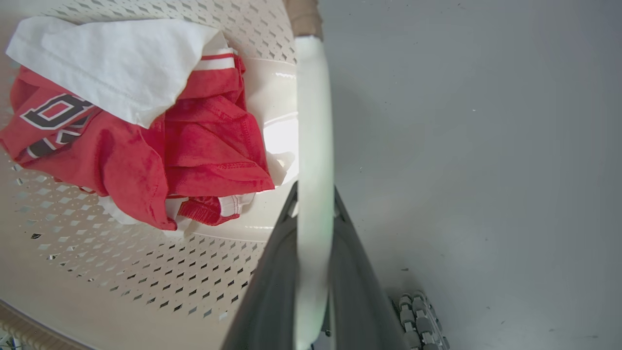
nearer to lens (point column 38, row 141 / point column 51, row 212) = Point column 38, row 141
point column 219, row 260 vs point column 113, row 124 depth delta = 1.9 in
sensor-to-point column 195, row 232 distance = 11.0 in
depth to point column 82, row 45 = 7.1 in
